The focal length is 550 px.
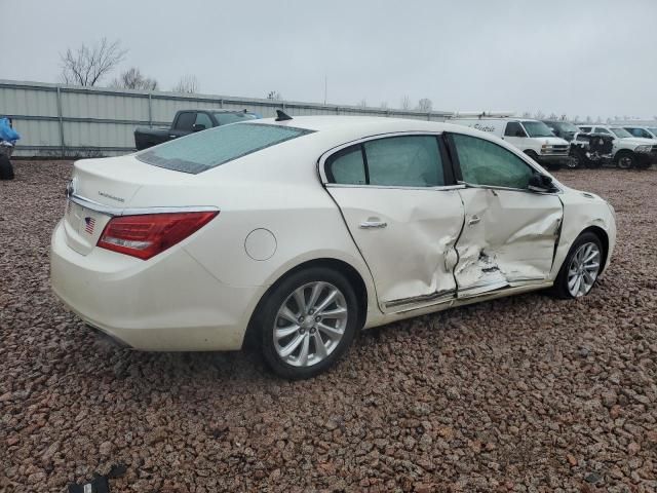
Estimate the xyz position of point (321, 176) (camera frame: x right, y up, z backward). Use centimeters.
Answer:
(-4, 40, -319)

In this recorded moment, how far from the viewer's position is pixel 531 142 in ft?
59.5

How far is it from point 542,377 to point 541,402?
31 cm

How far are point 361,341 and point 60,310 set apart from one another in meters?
2.28

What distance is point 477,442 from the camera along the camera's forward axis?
276 centimetres

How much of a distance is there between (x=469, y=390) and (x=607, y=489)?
91 centimetres

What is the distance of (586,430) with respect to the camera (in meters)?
2.88

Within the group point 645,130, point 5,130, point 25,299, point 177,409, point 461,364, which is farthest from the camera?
point 645,130

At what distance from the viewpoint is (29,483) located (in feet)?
7.79

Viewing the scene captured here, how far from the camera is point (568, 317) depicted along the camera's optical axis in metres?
4.36

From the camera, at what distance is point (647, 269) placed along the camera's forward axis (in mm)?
5793

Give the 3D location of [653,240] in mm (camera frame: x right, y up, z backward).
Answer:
(4388, 76, -7484)

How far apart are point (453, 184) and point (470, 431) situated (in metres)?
1.66

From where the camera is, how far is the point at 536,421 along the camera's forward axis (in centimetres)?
295

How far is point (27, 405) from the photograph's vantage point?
2930mm

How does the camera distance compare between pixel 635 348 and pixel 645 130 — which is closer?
pixel 635 348

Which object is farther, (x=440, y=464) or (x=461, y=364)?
(x=461, y=364)

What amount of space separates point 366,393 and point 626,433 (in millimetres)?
1361

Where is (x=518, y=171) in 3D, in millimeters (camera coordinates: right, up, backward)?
(1463, 580, -4258)

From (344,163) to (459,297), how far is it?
1.26 m

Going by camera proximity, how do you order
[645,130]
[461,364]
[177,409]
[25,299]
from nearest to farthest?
[177,409] < [461,364] < [25,299] < [645,130]

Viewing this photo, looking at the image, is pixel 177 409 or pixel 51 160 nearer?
pixel 177 409

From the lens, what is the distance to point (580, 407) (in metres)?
3.10
